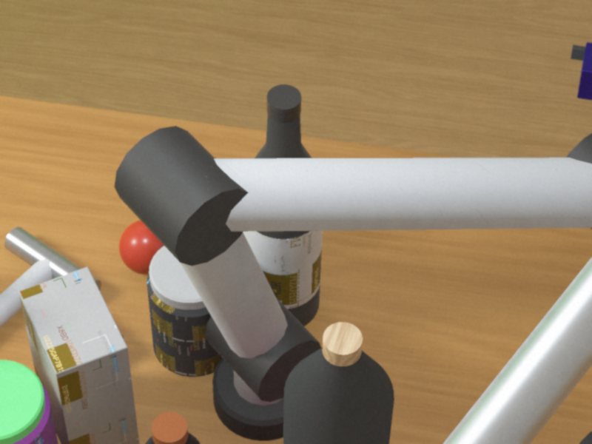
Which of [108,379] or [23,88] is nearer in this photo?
[108,379]

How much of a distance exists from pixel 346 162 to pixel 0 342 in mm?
506

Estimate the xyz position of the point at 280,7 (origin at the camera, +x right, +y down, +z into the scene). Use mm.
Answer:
(-30, -425, 3132)

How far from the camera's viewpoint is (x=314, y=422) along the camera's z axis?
123.3 cm

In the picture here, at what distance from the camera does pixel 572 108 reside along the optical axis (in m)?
2.970

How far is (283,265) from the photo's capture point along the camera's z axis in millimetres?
1495

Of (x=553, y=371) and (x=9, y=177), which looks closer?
(x=553, y=371)

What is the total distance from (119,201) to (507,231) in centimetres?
41.1

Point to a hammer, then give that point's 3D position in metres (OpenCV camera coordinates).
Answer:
(38,271), at (-0.259, 0.049, 1.593)

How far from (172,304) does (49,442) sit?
167mm

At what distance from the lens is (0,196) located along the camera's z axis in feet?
5.534

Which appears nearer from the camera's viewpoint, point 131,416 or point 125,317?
point 131,416

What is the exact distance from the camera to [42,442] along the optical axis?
1.385 metres

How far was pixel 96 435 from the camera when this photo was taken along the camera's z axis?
4.720 ft

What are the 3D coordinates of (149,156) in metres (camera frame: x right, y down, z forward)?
(-0.110, -0.049, 1.197)

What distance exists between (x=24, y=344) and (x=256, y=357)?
279mm

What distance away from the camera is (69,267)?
5.234 feet

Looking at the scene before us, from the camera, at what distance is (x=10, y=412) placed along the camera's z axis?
4.468ft
